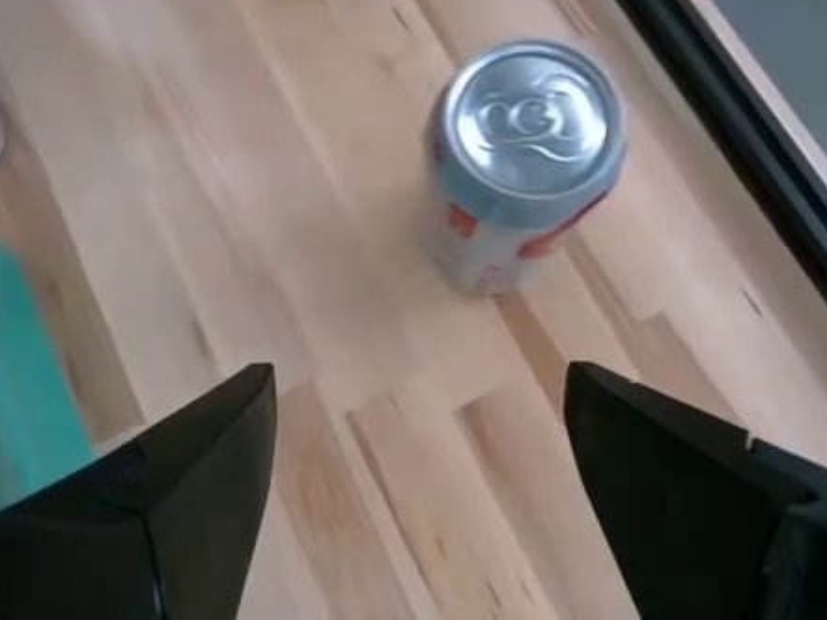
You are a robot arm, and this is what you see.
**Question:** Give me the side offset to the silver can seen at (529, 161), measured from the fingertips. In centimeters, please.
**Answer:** Right by 3.7 centimeters

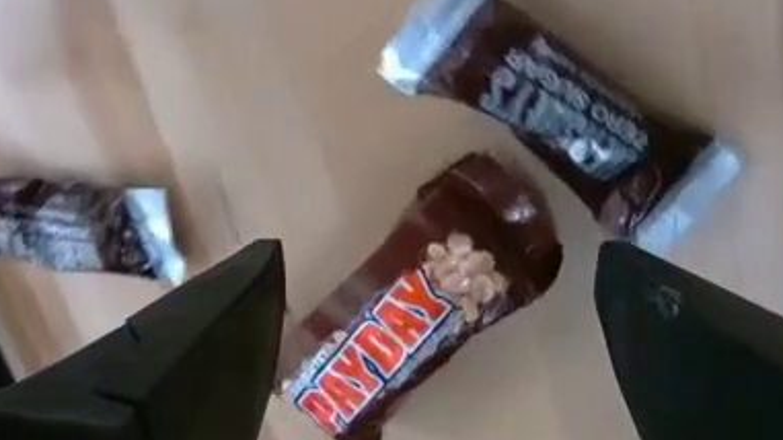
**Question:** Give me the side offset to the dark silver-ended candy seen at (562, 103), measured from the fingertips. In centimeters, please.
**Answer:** Right by 2.6 centimeters

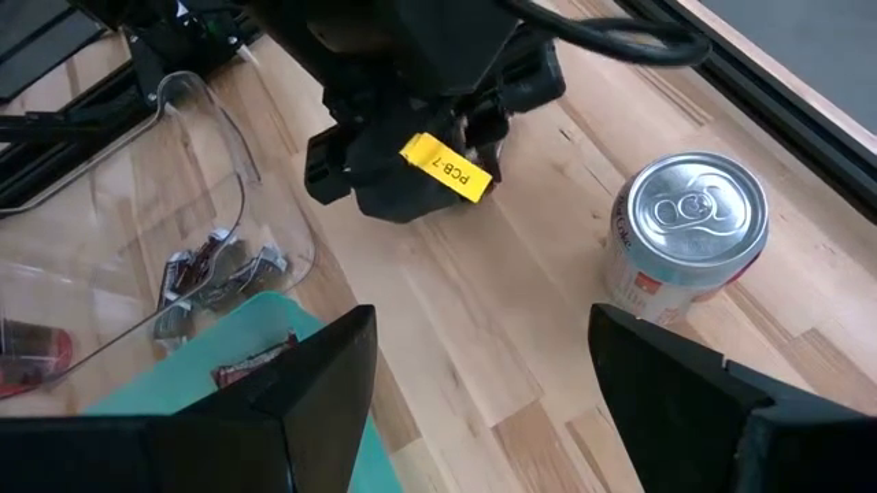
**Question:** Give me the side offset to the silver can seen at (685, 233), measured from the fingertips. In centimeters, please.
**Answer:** Right by 9.0 centimeters

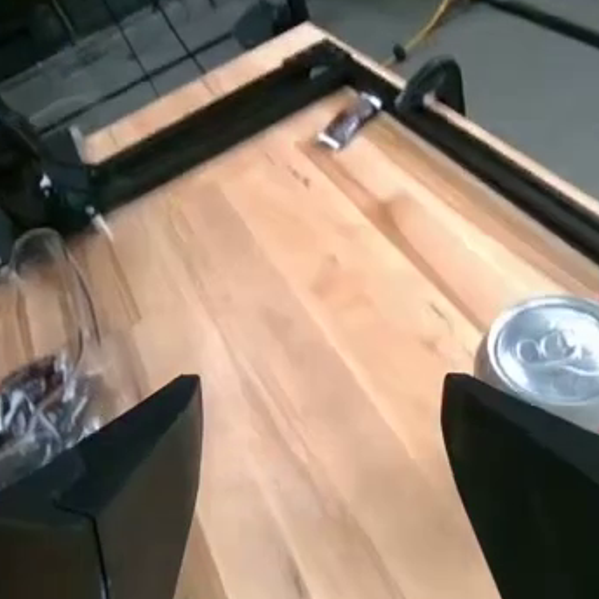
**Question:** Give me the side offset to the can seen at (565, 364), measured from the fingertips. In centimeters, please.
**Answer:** Right by 10.3 centimeters

